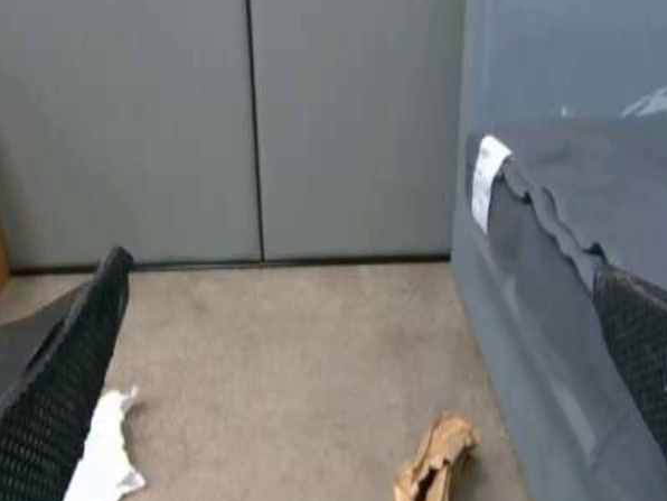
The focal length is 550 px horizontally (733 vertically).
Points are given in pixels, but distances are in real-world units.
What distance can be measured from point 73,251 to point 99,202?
0.11 metres

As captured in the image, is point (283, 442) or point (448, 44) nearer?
point (283, 442)

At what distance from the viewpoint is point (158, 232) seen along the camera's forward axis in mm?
1125

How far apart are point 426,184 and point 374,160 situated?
0.11 meters

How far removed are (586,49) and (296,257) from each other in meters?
0.60

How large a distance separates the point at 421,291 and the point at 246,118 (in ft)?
1.36

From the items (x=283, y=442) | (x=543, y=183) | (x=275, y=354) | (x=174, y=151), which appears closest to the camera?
(x=543, y=183)

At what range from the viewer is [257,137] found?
42.00 inches

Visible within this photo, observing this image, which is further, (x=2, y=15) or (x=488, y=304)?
(x=2, y=15)

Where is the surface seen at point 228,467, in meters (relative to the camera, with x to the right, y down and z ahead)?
(-0.141, 0.219, 0.716)

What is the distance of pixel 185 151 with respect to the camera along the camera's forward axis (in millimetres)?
1074

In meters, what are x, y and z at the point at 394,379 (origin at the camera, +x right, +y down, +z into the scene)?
(0.094, 0.154, 0.851)

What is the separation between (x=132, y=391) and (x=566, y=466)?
23.26 inches

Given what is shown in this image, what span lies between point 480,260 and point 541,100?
211mm

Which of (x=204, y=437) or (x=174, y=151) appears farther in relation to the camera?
(x=174, y=151)

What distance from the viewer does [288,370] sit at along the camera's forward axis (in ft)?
2.87

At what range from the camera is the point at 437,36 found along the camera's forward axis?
3.318 feet

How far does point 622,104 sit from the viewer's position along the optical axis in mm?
858

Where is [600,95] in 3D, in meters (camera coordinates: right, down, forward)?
(0.409, -0.176, 0.859)

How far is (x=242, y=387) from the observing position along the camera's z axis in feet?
2.78

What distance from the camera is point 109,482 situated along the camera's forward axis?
67.7cm

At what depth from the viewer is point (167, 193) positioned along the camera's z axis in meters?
1.10

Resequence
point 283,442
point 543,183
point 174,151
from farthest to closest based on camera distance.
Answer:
point 174,151 > point 283,442 > point 543,183
